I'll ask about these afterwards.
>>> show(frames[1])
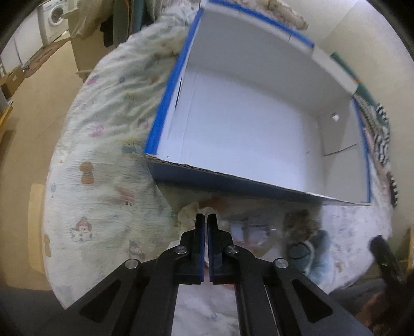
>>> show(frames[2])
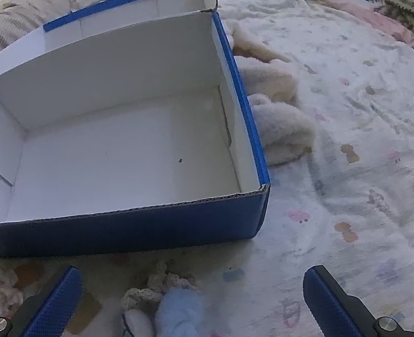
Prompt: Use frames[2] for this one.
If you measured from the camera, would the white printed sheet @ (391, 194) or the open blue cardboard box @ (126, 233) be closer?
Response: Going with the open blue cardboard box.

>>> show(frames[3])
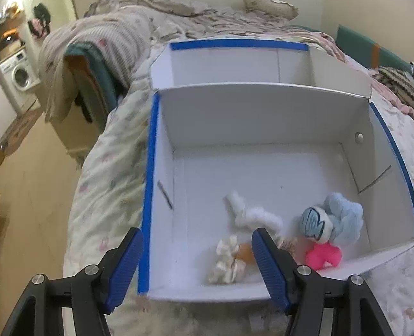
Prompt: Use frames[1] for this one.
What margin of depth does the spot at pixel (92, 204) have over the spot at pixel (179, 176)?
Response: Roughly 2.6cm.

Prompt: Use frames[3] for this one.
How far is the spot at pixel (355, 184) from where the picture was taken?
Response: I'd say 28.4cm.

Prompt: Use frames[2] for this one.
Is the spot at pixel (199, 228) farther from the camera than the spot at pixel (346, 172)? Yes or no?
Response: No.

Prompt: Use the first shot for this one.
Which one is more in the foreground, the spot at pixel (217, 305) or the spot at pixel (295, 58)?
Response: That's the spot at pixel (217, 305).

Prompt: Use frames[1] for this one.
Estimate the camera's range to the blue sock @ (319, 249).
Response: 18.3cm from the camera.

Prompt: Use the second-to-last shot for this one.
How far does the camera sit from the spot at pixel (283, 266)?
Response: It's roughly 23.0cm from the lens.

